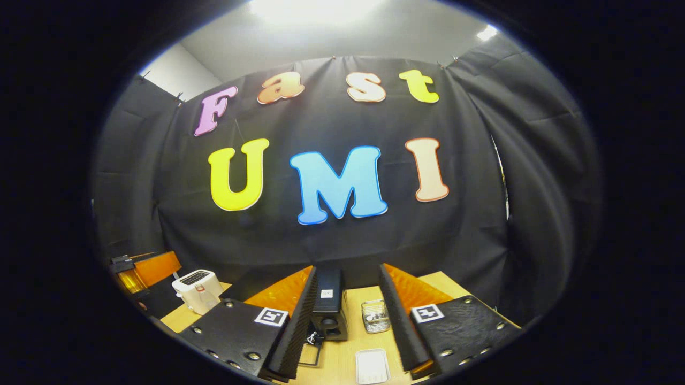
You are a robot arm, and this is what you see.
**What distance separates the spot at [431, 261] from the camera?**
The range from the camera to the spot at [431, 261] is 61.3 cm.

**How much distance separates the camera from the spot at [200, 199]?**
The z-distance from the camera to the spot at [200, 199] is 56.4 cm.

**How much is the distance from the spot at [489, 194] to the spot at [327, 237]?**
distance from the spot at [489, 194] to the spot at [327, 237] is roughly 75.6 cm

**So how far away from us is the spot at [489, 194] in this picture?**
Judging by eye, the spot at [489, 194] is 57.5 cm from the camera.

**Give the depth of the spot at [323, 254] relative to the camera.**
Looking through the camera, the spot at [323, 254] is about 61.1 cm away.

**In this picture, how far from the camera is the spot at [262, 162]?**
In camera coordinates, the spot at [262, 162] has a depth of 60.7 cm.

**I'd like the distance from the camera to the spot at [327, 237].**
The camera is separated from the spot at [327, 237] by 61.7 cm.

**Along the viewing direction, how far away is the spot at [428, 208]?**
The image puts the spot at [428, 208] at a depth of 63.5 cm.

